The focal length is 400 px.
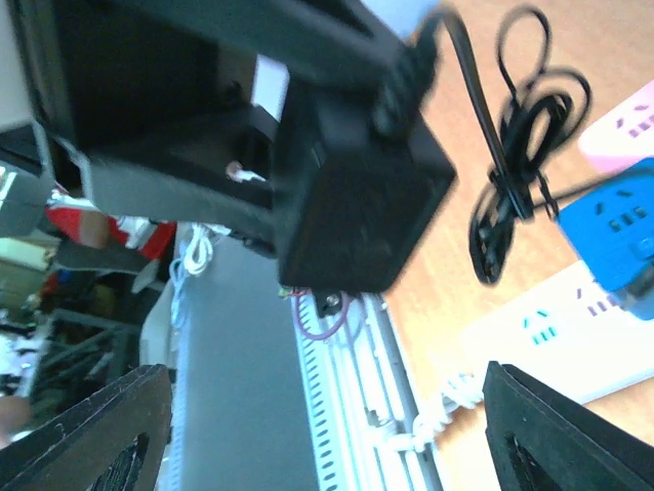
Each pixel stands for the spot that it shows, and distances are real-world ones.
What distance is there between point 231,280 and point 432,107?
0.473 m

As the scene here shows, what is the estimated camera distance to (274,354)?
0.575m

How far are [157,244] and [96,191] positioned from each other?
155.9 cm

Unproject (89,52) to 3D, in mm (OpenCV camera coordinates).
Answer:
(-57, -46, 95)

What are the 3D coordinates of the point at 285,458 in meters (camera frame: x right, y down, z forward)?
(-0.050, 0.256, 0.483)

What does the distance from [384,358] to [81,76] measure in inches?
15.04

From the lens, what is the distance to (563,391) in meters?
0.261

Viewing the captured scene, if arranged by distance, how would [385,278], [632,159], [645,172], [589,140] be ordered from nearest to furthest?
[385,278] < [645,172] < [632,159] < [589,140]

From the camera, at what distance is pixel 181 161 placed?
111 mm

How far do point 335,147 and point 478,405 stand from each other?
330 millimetres

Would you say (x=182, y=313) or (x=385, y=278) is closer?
(x=385, y=278)

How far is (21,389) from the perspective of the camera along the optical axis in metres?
3.037

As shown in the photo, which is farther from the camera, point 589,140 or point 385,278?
point 589,140

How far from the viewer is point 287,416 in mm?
506

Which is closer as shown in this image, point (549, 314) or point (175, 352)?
point (549, 314)

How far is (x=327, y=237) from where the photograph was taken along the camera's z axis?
0.073 metres

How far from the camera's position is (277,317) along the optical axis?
603 mm

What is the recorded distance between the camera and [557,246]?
32.6 cm

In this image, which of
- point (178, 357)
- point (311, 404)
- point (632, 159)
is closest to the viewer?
point (632, 159)

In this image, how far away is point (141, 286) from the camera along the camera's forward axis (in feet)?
5.878

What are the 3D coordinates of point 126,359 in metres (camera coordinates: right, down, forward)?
(-1.703, 0.967, 3.397)

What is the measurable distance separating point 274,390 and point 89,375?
3.692 metres

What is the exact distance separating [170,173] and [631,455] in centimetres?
10.7
